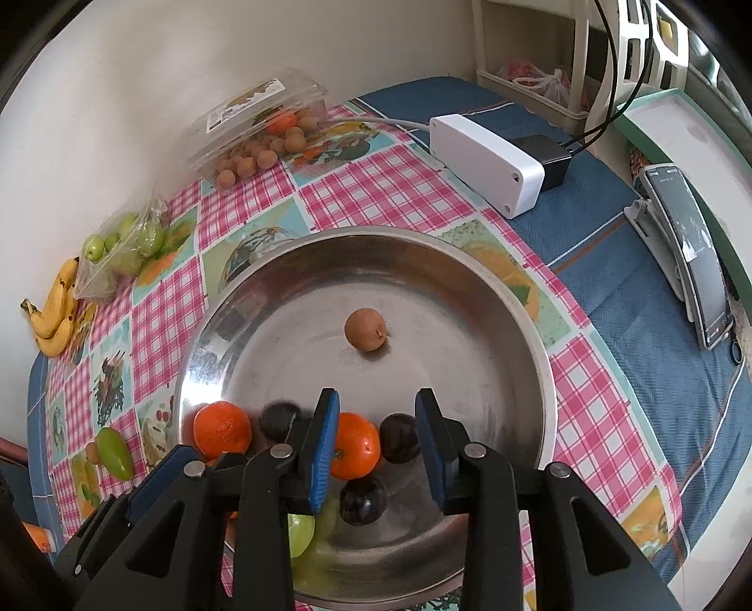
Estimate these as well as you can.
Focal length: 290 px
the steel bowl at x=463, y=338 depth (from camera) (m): 0.165
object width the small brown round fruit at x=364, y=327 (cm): 2.4
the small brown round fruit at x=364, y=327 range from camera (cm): 16.5
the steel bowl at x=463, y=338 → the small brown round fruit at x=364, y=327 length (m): 0.059
